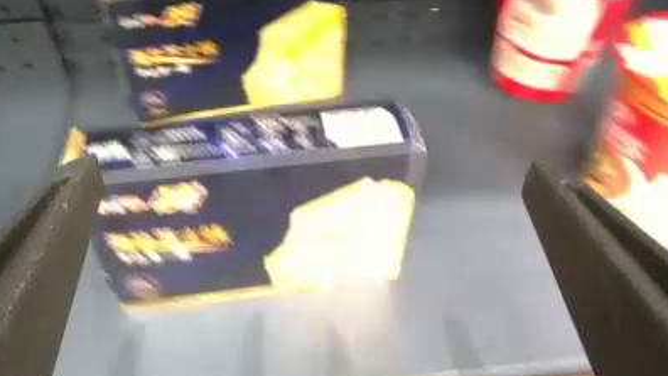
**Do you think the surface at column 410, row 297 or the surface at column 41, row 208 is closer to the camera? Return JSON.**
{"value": "surface at column 41, row 208"}

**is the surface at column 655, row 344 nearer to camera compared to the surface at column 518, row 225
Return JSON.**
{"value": true}

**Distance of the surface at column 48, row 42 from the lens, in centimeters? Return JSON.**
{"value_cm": 42.9}

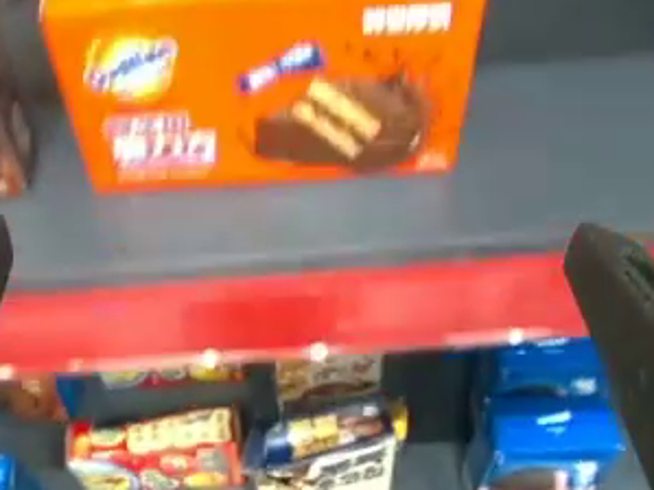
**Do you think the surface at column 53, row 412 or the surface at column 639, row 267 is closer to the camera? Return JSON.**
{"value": "surface at column 639, row 267"}

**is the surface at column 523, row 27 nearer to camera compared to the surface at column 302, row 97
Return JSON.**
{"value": false}

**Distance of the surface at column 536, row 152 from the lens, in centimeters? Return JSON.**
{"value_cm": 37.1}

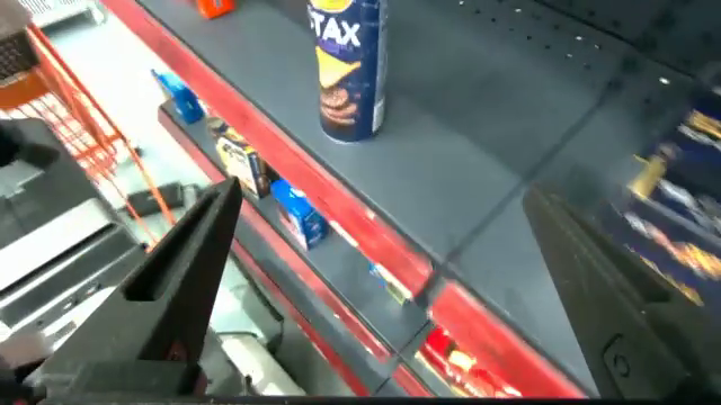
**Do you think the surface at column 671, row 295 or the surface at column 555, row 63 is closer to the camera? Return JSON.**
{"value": "surface at column 671, row 295"}

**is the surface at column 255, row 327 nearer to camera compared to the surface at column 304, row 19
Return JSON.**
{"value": false}

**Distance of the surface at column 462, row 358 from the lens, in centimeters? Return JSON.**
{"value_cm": 55.1}

